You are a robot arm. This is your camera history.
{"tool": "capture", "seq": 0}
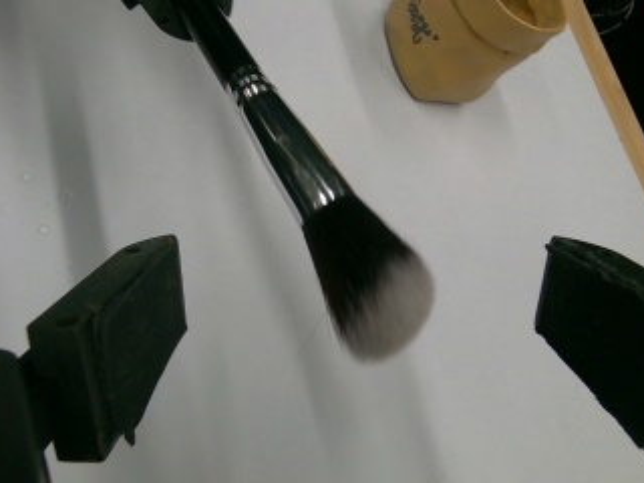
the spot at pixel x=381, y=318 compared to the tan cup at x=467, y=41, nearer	the spot at pixel x=381, y=318
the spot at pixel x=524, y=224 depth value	292 mm
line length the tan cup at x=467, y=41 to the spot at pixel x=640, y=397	211 mm
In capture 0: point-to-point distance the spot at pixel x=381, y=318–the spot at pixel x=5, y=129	167 mm
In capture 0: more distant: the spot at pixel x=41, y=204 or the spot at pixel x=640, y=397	the spot at pixel x=41, y=204
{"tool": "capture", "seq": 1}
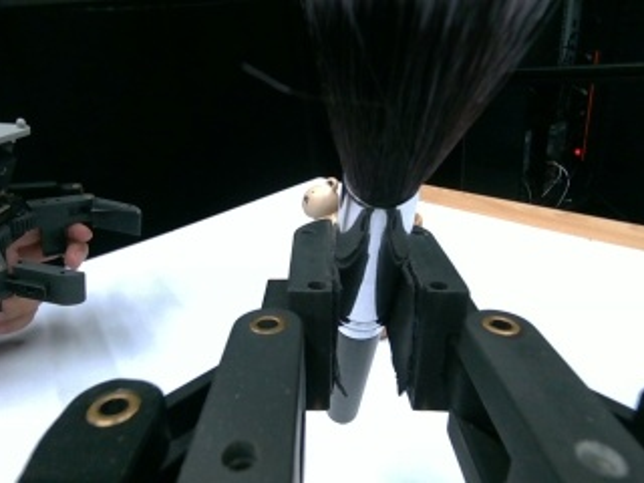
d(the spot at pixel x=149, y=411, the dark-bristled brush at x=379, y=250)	49 mm
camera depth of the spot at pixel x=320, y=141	1337 mm
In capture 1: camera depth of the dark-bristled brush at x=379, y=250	85 mm
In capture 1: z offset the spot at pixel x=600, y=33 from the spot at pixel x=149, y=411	1599 mm
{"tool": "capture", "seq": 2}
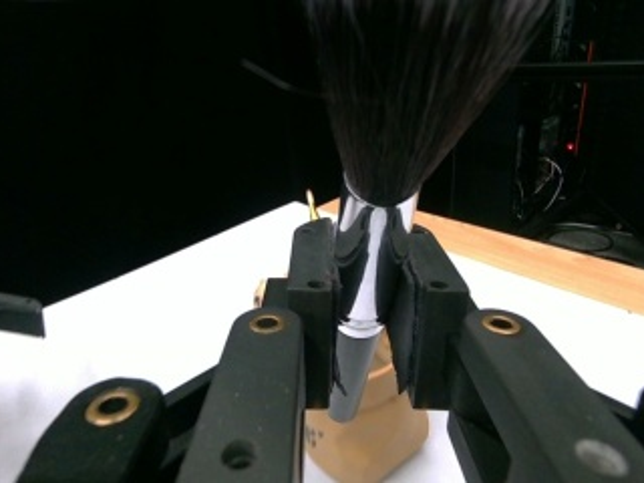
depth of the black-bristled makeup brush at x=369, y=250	86 mm
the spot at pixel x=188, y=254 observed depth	500 mm
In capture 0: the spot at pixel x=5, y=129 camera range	170 mm
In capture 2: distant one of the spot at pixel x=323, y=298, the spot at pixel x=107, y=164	the spot at pixel x=107, y=164
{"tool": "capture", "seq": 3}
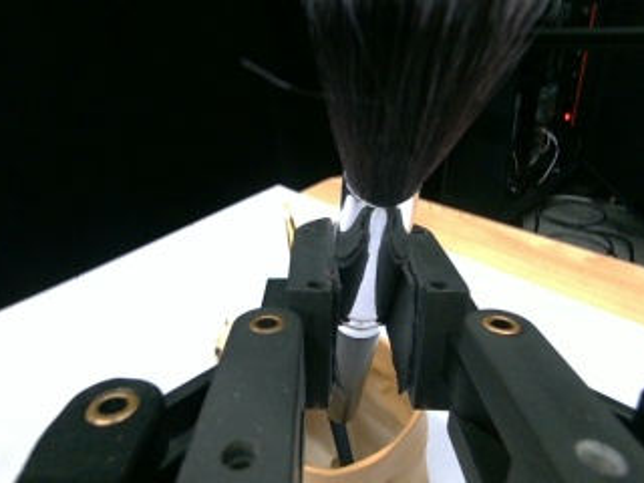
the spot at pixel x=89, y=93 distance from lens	886 mm
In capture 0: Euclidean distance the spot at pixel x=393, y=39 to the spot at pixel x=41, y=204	217 mm
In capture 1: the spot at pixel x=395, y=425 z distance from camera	237 mm
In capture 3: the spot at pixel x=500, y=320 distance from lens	73 mm
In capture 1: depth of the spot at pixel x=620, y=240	424 mm
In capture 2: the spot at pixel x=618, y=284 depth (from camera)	372 mm
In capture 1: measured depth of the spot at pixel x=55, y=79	956 mm
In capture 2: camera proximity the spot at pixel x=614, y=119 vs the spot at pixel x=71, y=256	the spot at pixel x=71, y=256
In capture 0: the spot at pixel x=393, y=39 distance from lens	273 mm
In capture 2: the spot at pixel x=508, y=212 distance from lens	1548 mm
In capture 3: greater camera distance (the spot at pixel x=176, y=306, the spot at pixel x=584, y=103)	the spot at pixel x=584, y=103
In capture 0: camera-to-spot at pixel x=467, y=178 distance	280 mm
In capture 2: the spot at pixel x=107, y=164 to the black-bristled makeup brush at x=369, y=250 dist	1030 mm
